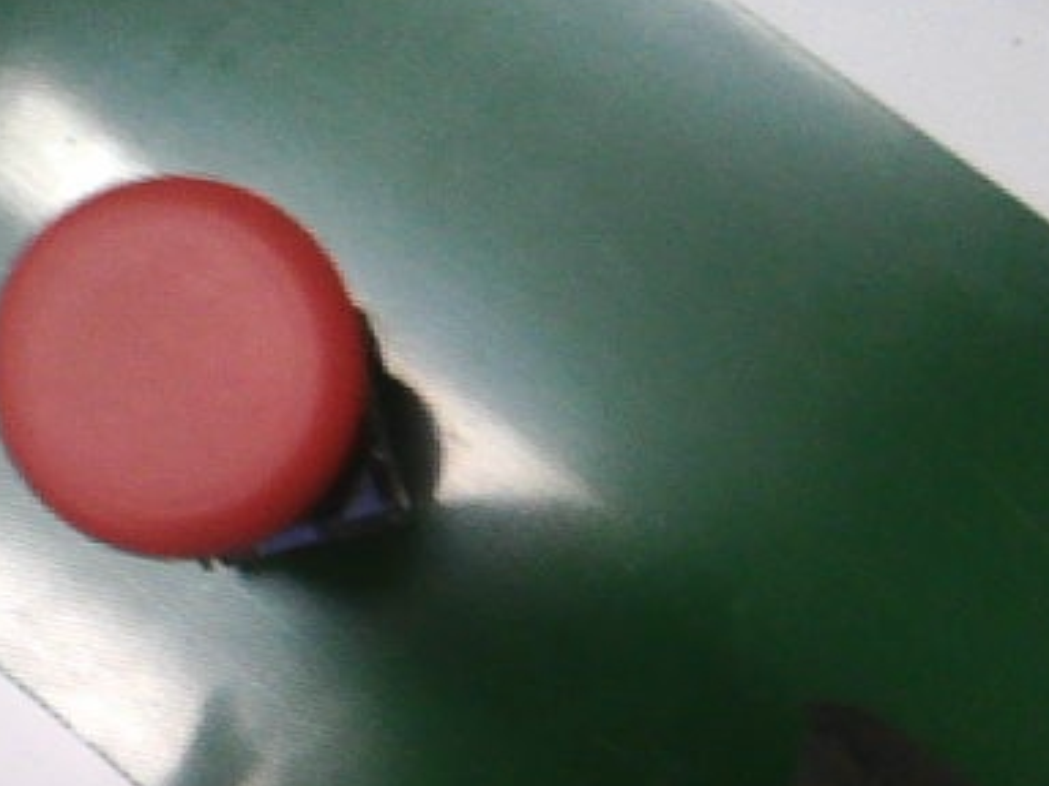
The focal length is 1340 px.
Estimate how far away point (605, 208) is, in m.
0.200
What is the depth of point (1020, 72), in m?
0.266
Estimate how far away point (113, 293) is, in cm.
12.0
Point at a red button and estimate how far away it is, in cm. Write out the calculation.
Pixel: (178, 367)
Opposite edges: (178, 178), (178, 555)
Size in the image = 555 - 178 = 377 px
Real size ≈ 3.4 cm
Depth = focal length · real size / size in the image = 1340 · 3.4 / 377 = 12.1 cm
